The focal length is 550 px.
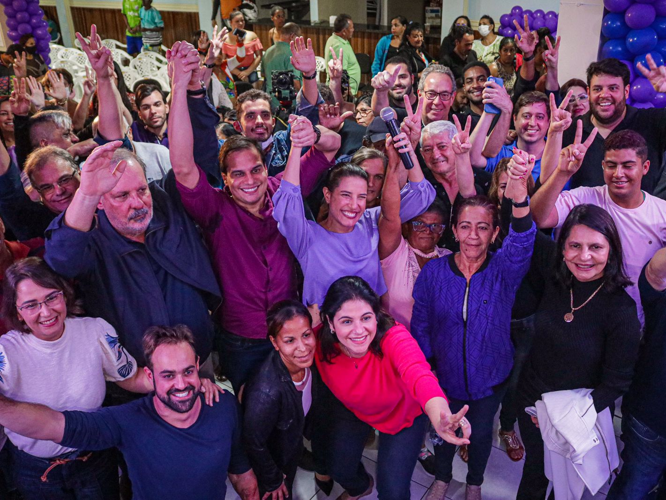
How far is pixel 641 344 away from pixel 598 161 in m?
1.13

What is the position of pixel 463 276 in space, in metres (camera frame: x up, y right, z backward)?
(-0.11, 0.51, -2.15)

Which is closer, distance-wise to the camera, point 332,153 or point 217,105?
point 332,153

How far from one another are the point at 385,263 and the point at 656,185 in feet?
5.06

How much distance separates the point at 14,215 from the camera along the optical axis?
2.34 meters

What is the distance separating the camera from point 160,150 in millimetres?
2915

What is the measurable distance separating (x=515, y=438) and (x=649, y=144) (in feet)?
5.50

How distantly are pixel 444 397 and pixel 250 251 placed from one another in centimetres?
94

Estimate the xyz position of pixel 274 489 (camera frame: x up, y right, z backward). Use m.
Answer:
(-0.97, -0.24, -2.25)

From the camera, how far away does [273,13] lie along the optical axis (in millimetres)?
6583

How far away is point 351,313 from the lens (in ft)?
6.80

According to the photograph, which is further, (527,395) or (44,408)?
(527,395)

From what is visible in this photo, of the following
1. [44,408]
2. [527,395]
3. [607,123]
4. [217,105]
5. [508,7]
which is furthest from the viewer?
[508,7]

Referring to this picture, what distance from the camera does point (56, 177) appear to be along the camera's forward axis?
2.31 m

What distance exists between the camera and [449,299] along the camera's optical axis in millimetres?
2154

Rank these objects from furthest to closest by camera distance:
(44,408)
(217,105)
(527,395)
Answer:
(217,105) → (527,395) → (44,408)

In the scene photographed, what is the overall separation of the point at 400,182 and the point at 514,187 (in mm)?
671

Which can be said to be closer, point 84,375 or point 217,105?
point 84,375

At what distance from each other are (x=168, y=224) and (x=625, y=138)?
1883 mm

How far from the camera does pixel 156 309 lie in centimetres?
205

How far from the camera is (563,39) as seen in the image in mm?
4870

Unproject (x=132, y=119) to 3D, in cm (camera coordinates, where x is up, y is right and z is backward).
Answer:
(95, -147, -405)

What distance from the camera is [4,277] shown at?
6.26 feet
